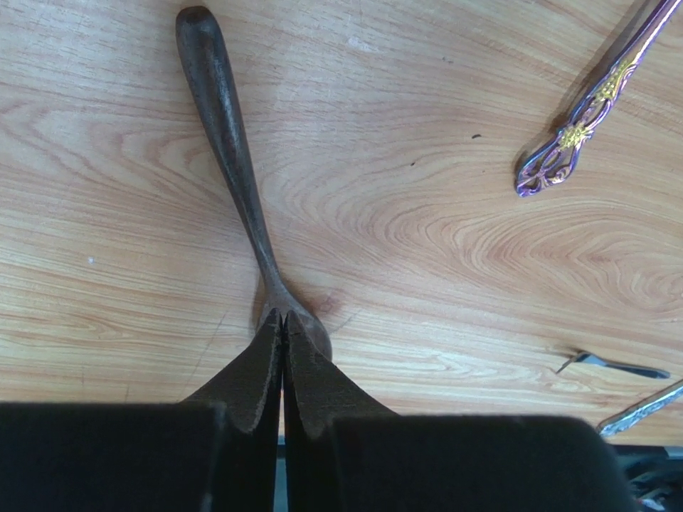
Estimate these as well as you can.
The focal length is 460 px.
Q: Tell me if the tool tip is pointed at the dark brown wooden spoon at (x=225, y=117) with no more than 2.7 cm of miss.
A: no
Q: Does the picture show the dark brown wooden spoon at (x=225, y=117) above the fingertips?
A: Yes.
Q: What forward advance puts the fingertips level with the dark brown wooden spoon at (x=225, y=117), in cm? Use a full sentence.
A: The gripper's remaining advance to be level with the dark brown wooden spoon at (x=225, y=117) is 3.2 cm.
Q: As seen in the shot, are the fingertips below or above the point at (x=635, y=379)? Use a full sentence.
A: The fingertips appear above the point at (x=635, y=379) in the shot.
